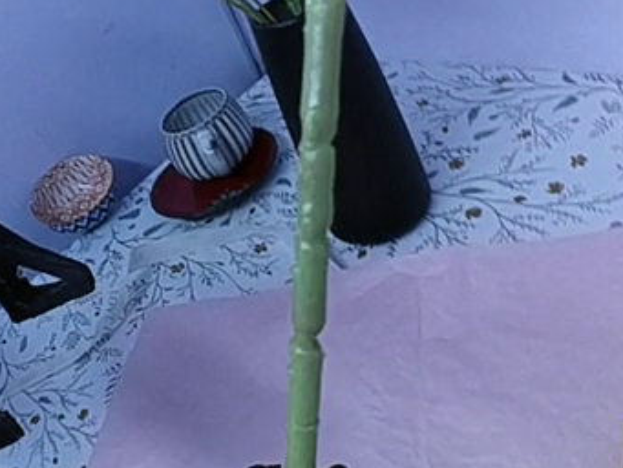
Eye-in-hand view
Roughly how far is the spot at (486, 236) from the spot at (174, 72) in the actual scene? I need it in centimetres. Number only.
54.5
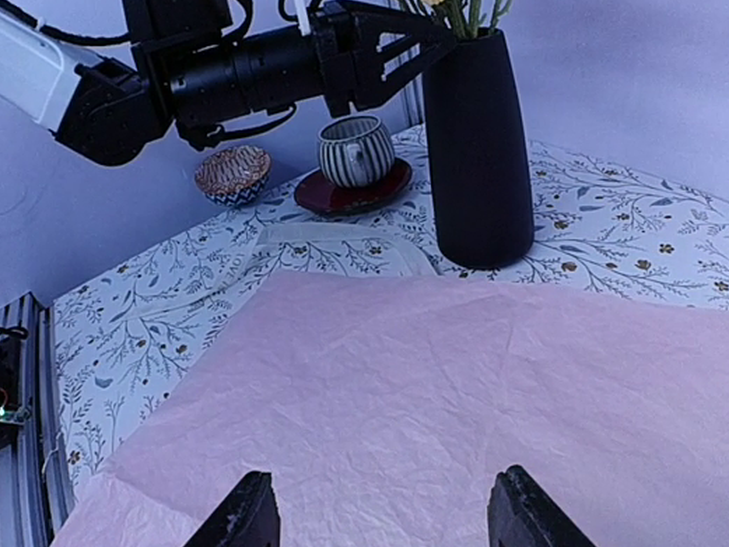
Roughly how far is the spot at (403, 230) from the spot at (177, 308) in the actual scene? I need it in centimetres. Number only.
26.6
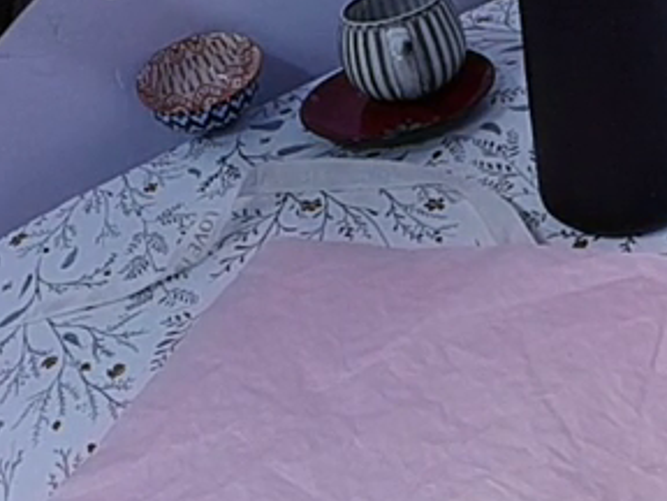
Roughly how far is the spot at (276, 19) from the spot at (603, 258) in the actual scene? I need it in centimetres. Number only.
46.4
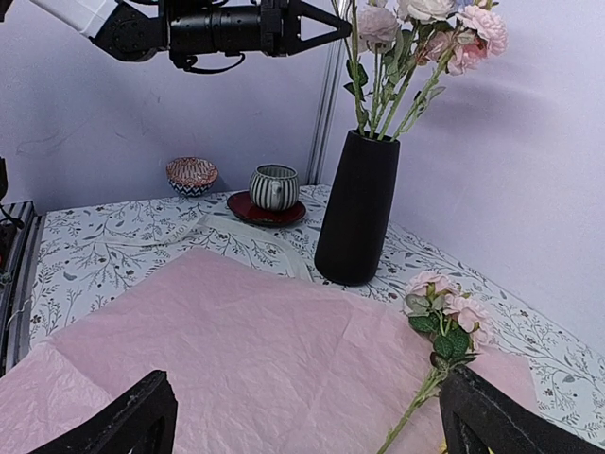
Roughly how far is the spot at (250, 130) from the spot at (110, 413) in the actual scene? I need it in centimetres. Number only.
75.7
